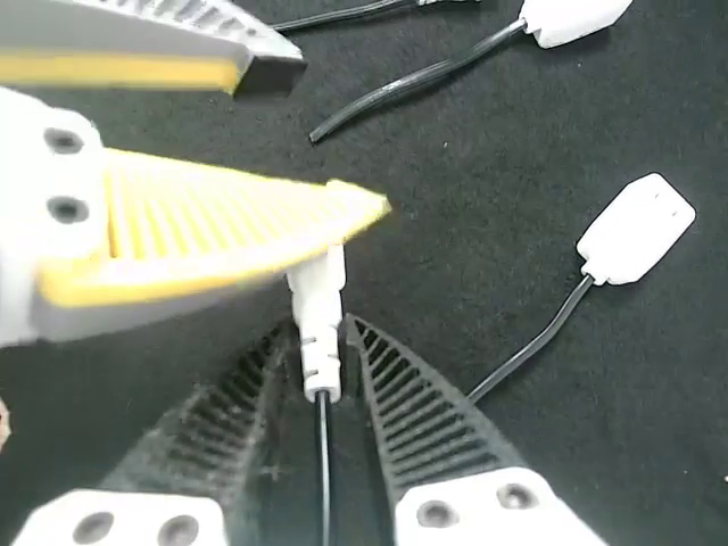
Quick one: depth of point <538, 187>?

The camera is 0.25 m from point <538, 187>.

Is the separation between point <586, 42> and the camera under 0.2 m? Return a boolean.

False

